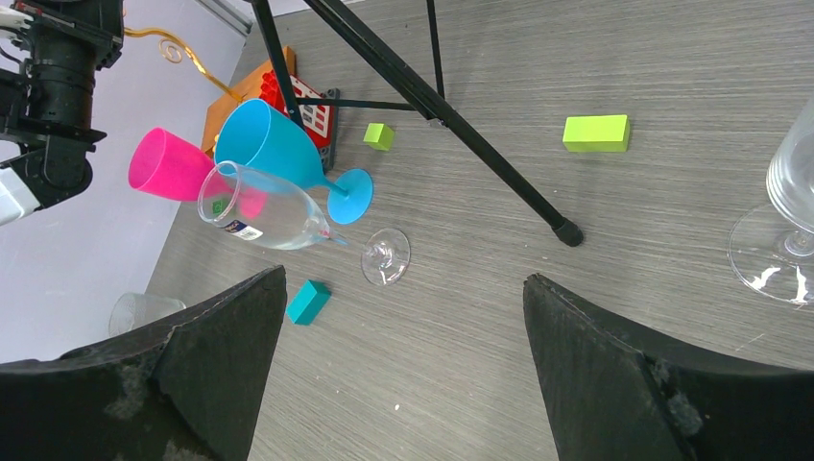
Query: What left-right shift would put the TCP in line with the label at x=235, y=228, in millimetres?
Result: That's 126 mm to the left.
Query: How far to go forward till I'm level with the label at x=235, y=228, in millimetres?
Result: 114 mm ahead.
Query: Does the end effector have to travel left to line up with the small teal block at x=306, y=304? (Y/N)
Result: Y.
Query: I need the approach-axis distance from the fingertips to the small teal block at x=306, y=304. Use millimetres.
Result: Around 162 mm forward.
